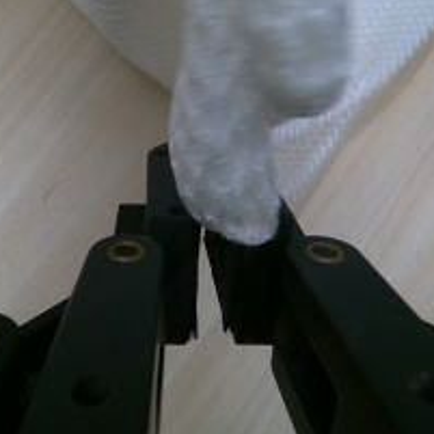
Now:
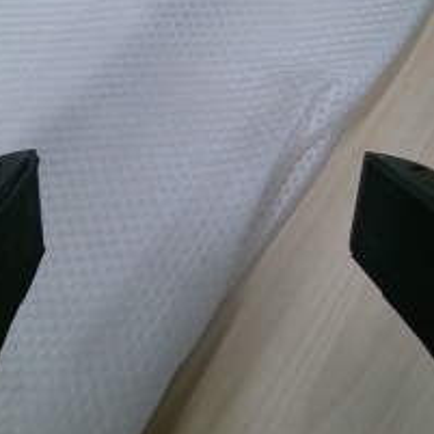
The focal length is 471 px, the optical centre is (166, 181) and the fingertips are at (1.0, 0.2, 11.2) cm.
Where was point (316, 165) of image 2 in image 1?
[330, 153]
